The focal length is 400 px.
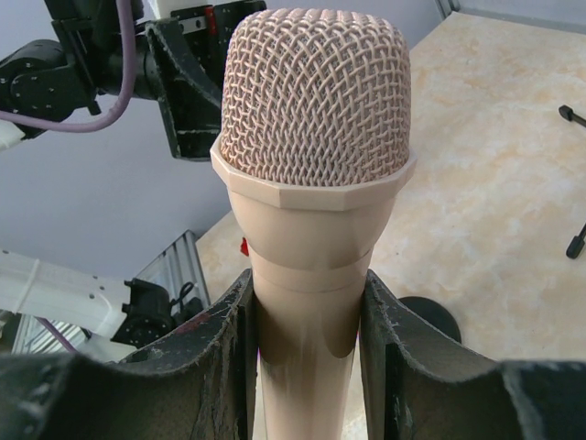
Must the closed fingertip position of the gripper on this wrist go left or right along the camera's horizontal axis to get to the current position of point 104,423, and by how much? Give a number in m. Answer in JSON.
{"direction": "left", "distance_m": 0.028}

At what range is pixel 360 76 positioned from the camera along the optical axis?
8.4 cm

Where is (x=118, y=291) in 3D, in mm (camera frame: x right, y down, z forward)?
(-234, 96, 550)

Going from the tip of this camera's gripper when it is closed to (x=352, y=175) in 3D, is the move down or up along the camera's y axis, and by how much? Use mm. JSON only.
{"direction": "up", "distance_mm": 31}

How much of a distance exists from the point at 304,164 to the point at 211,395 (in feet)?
0.16

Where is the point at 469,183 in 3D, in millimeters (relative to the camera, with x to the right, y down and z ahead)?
(233, -48, 507)

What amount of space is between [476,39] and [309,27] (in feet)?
2.38

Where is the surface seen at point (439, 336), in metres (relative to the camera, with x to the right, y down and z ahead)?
(0.032, 0.025, 0.084)

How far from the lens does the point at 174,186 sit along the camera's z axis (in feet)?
2.69

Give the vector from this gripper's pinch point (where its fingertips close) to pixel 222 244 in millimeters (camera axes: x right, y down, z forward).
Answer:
(-143, 25, 631)

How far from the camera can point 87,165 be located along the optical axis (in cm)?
74.4

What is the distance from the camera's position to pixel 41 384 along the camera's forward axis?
35 millimetres

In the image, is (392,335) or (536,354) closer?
(392,335)

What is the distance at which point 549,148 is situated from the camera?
463 mm

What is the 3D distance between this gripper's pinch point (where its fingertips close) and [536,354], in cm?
31.8

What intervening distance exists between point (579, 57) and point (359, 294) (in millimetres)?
600

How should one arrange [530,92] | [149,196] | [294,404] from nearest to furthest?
1. [294,404]
2. [530,92]
3. [149,196]

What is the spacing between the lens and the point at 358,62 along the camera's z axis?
8.3cm

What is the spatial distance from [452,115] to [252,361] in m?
0.59

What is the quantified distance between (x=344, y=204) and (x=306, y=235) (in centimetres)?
1.2

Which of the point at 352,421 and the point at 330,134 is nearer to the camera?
the point at 330,134

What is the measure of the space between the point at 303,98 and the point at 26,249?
0.87 metres

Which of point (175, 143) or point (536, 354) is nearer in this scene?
point (175, 143)

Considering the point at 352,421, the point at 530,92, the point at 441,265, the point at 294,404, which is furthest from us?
the point at 530,92

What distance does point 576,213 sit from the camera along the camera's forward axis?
0.40 meters

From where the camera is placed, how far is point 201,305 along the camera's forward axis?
0.70m

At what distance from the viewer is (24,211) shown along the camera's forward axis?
29.45 inches
